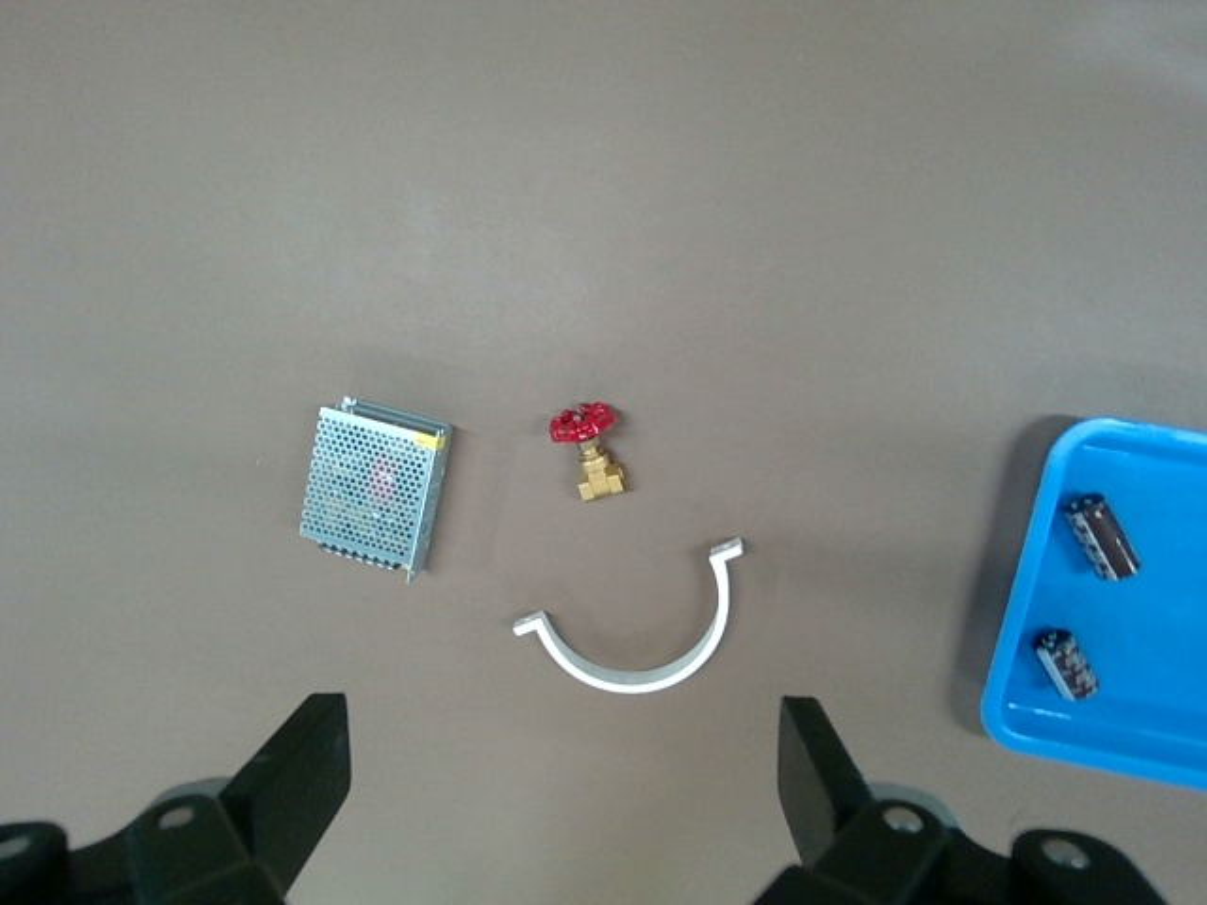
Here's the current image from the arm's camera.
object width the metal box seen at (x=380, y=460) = 10.6 cm.
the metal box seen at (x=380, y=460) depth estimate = 58.0 cm.
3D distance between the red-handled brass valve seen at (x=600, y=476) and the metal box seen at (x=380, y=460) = 17.6 cm.
